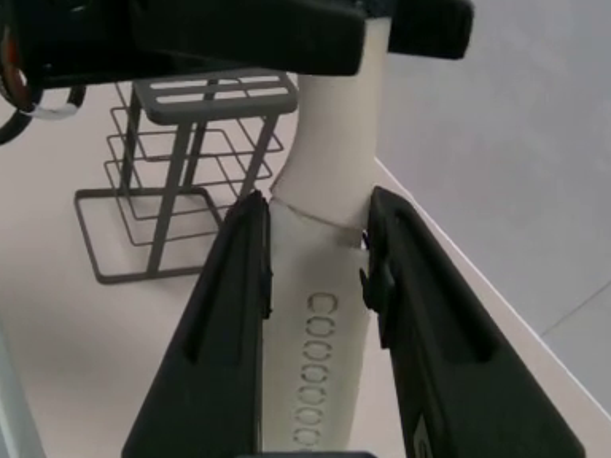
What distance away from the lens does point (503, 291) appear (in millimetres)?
729

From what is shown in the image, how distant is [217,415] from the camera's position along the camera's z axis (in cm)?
6.9

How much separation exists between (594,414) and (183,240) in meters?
0.477

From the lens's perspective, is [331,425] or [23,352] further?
[23,352]

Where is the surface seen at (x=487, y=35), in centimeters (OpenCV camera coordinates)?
(23.7, -25.3, 68.3)

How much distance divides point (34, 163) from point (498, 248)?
58.6 cm

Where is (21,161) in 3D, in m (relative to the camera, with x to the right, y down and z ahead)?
(-0.273, -0.065, 0.484)

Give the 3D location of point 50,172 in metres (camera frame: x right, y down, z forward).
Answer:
(-0.247, -0.054, 0.489)

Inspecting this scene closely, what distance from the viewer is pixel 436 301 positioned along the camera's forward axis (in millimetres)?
92

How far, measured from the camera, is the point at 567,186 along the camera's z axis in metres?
0.649

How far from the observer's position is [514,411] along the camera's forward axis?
7.0cm

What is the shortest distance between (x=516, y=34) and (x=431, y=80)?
0.133m

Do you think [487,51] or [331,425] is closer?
[331,425]

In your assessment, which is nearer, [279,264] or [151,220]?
[279,264]

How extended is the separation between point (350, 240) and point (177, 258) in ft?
1.274

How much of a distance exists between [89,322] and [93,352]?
0.027m

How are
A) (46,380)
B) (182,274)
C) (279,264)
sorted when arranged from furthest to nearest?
(182,274) → (46,380) → (279,264)

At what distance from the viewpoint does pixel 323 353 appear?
12.6 centimetres

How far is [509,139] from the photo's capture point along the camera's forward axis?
689 millimetres

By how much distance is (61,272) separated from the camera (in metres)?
0.423

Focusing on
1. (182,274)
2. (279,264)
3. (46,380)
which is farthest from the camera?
(182,274)

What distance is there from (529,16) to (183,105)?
1.587 feet

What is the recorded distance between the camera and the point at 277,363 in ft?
0.413
